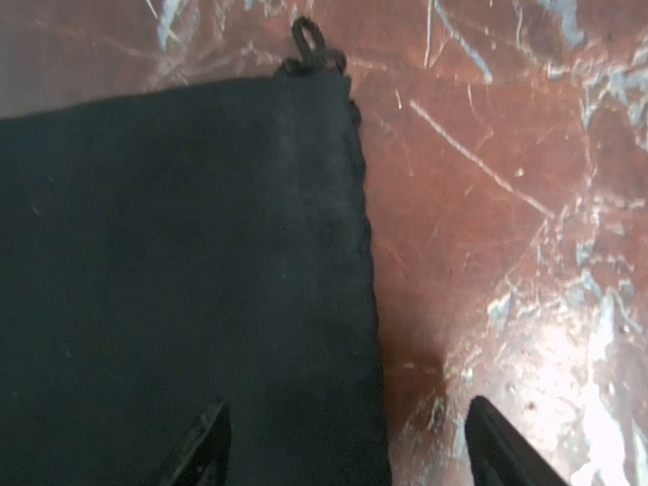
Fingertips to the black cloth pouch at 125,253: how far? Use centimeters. 9.7 centimetres
